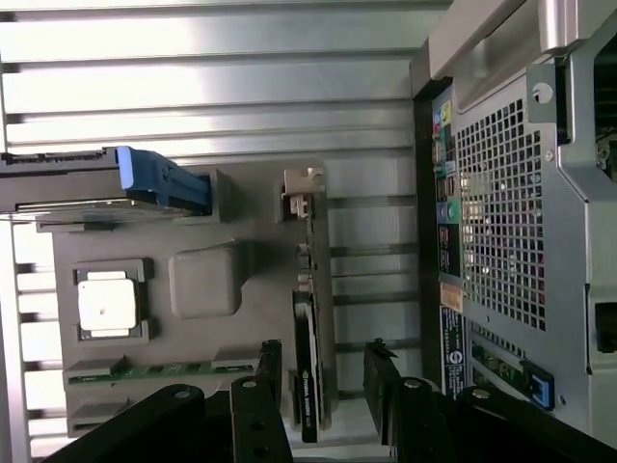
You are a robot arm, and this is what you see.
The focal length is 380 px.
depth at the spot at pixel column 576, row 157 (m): 0.16
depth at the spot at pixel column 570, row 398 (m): 0.16
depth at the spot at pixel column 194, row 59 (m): 0.30
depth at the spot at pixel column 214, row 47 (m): 0.30
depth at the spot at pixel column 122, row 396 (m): 0.30
